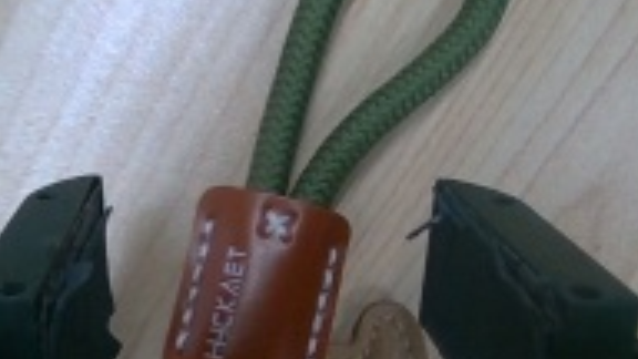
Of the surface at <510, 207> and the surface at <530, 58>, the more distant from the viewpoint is the surface at <530, 58>.
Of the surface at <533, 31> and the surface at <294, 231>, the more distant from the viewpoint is the surface at <533, 31>.
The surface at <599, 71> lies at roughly 14.1 cm from the camera.
